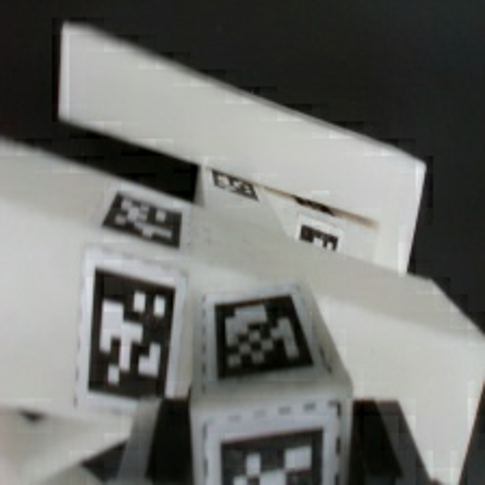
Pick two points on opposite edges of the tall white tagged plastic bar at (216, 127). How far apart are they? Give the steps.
Actual span ~ 16.9 cm
Opposite edges: (62, 56), (413, 219)
Span in pixels = sqrt((413 - 62)**2 + (219 - 56)**2) = 387 px
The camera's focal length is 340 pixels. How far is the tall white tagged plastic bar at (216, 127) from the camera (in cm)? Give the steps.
Distance from the camera = focal length * actual span / span in pixels = 340 * 16.9 / 387 = 14.8 cm
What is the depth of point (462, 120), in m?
0.201
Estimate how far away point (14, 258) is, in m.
0.093
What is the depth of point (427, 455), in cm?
12.3
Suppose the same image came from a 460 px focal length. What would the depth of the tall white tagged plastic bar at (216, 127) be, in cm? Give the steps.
Distance from the camera = focal length * actual span / span in pixels = 460 * 16.9 / 387 = 20.1 cm
